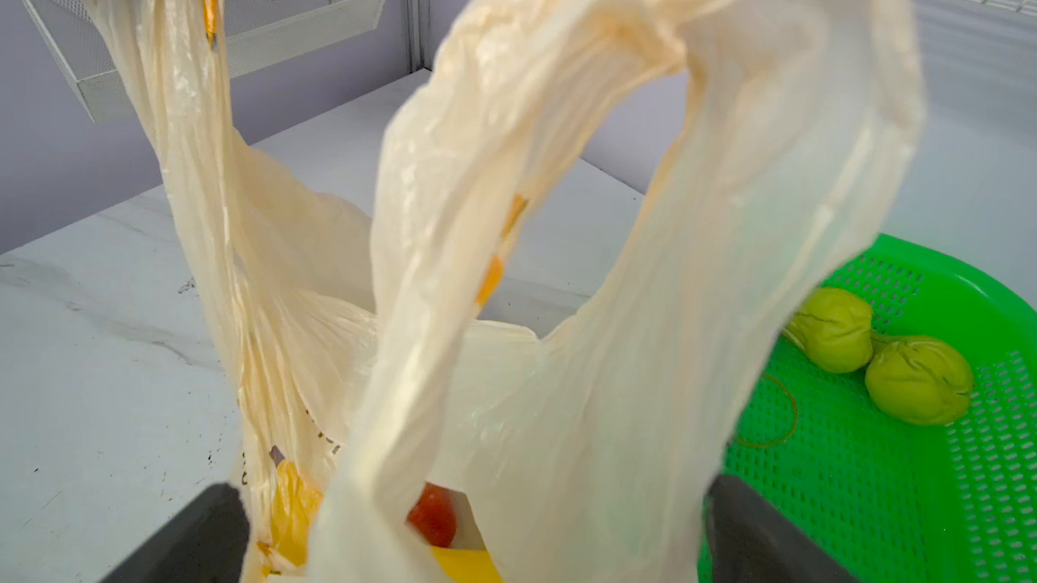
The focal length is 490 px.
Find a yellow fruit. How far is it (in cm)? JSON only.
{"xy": [918, 379], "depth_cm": 37.8}
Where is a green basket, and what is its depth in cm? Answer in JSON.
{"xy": [980, 521], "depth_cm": 33.7}
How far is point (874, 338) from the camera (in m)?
0.43
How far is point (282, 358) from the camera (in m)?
0.22
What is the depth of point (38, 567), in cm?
33.2
